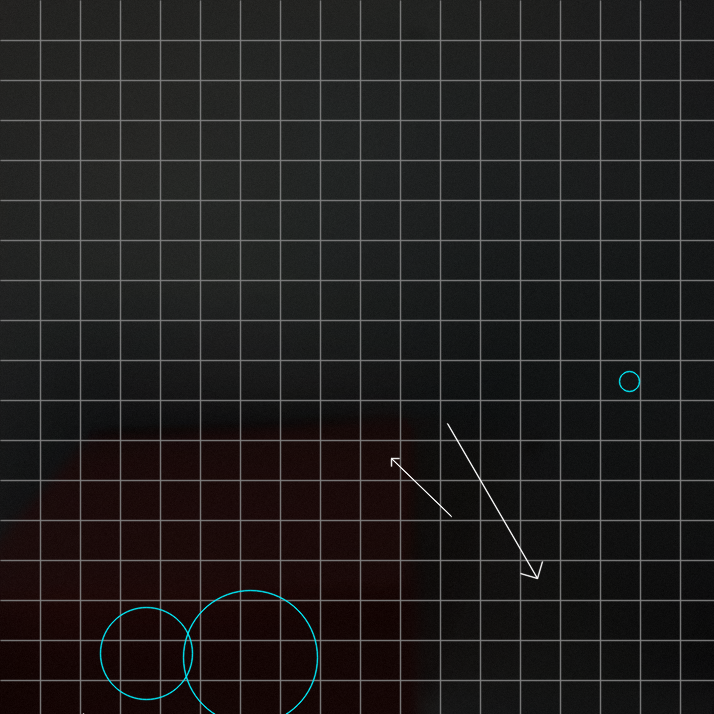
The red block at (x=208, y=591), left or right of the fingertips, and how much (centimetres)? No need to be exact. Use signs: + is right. -1
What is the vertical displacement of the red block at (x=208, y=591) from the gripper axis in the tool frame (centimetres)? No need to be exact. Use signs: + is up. 3
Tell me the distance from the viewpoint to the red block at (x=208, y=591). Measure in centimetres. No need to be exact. 8
